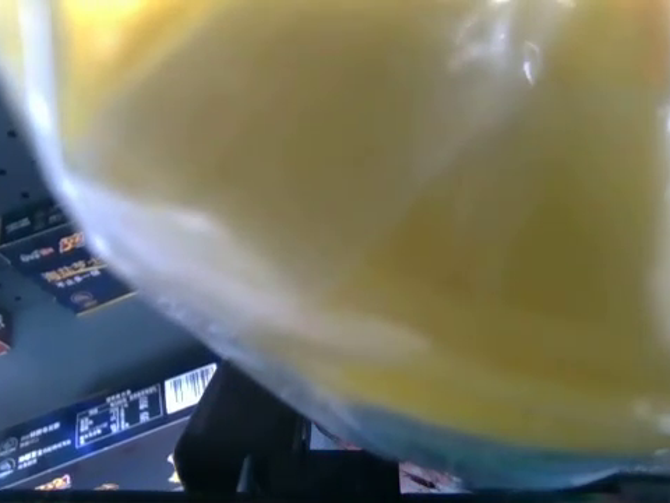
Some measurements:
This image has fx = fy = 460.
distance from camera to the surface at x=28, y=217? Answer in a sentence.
The camera is 0.365 meters from the surface at x=28, y=217.
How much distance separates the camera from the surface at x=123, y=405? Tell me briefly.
Approximately 0.257 meters.
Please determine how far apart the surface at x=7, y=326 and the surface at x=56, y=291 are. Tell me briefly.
Roughly 0.071 meters.
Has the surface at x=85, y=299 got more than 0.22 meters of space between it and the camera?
Yes
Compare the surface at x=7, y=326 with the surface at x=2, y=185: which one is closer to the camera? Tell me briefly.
Looks like the surface at x=2, y=185.
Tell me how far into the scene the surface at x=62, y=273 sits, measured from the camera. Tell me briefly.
Roughly 0.385 meters from the viewpoint.
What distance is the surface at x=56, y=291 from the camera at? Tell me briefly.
0.397 meters or so.
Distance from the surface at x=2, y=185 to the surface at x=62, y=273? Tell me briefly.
0.077 meters or so.
